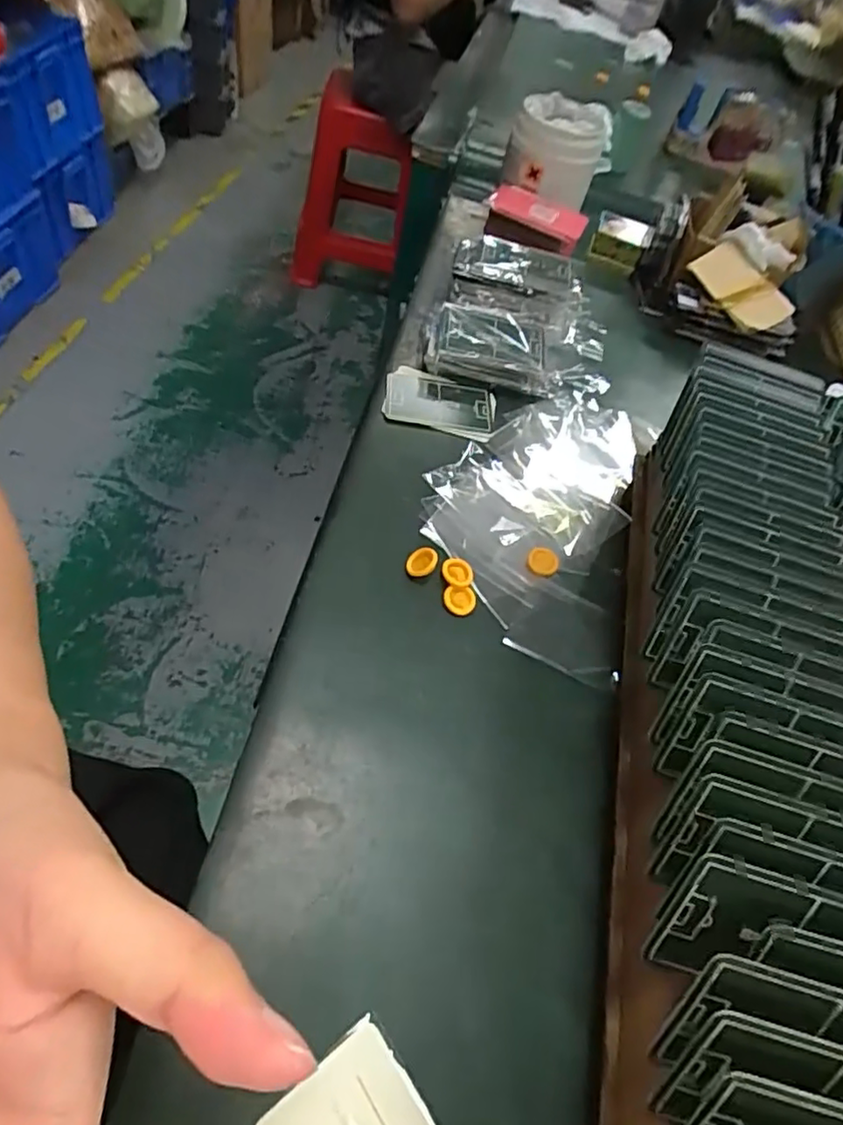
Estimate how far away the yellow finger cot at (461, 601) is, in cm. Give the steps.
Endpoints: (442, 601), (476, 601)
Physical size ≈ 2.1 cm
Size in the image = 476 − 442 = 34 px
Focal length ≈ 610 px
Depth = focal length × physical size ÷ size in the image = 610 × 2.1 ÷ 34 = 37.7 cm
